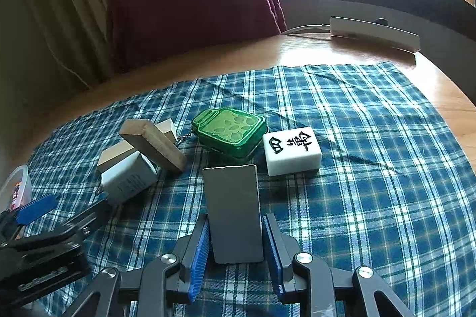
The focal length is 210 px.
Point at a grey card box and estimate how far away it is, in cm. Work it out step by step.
Location: (232, 194)
Edge pixels: (207, 217), (260, 212)
Apparent span = √((260 - 207)² + (217 - 212)²) = 53 px
Physical span ≈ 2.9 cm
Depth = focal length · physical span / apparent span = 210 · 2.9 / 53 = 11.5 cm
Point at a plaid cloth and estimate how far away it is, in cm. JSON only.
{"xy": [394, 200], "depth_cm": 11.4}
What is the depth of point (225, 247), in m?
0.112
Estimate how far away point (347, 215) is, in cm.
11.9
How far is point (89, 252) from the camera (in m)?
0.135
